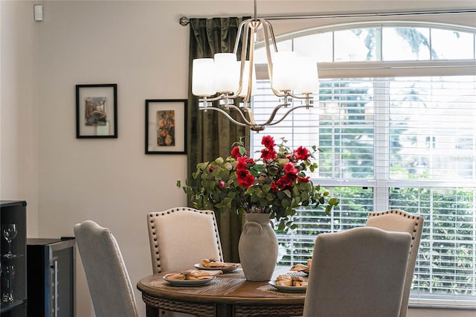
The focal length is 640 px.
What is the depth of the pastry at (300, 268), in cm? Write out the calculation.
Opposite edges: (290, 268), (309, 268)
Real size ≈ 9.4 cm
Apparent size = 309 - 290 = 19 px
Depth = focal length · real size / apparent size = 640 · 9.4 / 19 = 316.6 cm
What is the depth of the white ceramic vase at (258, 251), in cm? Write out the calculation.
Opposite edges: (258, 213), (258, 282)
Real size ≈ 33.7 cm
Apparent size = 282 - 213 = 69 px
Depth = focal length · real size / apparent size = 640 · 33.7 / 69 = 312.6 cm
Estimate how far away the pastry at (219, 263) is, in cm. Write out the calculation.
Opposite edges: (201, 263), (239, 264)
Real size ≈ 20.6 cm
Apparent size = √((239 - 201)² + (264 - 263)²) = 38 px
Depth = focal length · real size / apparent size = 640 · 20.6 / 38 = 346.9 cm
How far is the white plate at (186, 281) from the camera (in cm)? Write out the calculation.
Opposite edges: (164, 280), (215, 279)
Real size ≈ 23.3 cm
Apparent size = √((215 - 164)² + (280 - 279)²) = 51 px
Depth = focal length · real size / apparent size = 640 · 23.3 / 51 = 292.4 cm
